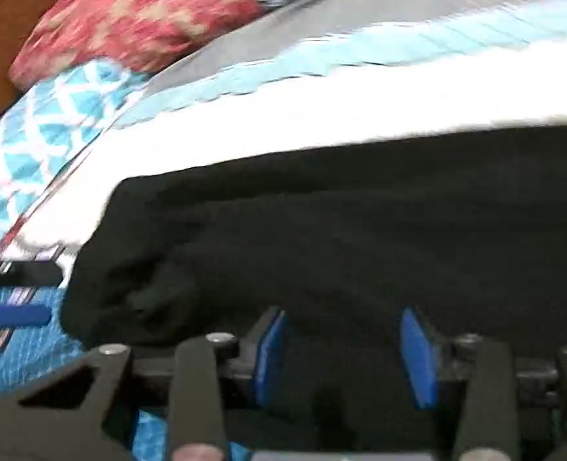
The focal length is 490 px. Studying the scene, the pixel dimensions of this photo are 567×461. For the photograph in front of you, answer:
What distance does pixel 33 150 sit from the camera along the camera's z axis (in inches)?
32.69

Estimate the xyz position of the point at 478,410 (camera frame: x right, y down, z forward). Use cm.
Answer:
(2.9, 2.8, 6.7)

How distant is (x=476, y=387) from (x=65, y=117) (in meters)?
0.97

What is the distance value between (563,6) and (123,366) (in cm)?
49.8

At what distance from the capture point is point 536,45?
0.38 metres

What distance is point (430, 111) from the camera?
40.2 centimetres

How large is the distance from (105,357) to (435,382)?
63mm

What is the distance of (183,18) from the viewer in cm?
87.8

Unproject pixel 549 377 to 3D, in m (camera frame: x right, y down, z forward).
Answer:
(0.051, 0.030, 0.082)

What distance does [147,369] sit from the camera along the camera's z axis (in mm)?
90

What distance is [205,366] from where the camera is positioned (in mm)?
86

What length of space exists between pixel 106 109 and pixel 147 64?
127 mm

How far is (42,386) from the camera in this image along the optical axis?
77 millimetres

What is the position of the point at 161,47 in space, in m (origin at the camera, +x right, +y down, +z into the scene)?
(-0.255, -0.366, 0.919)

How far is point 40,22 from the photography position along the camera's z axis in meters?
1.07

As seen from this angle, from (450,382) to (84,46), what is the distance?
3.731 ft

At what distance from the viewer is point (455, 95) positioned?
39.9 centimetres
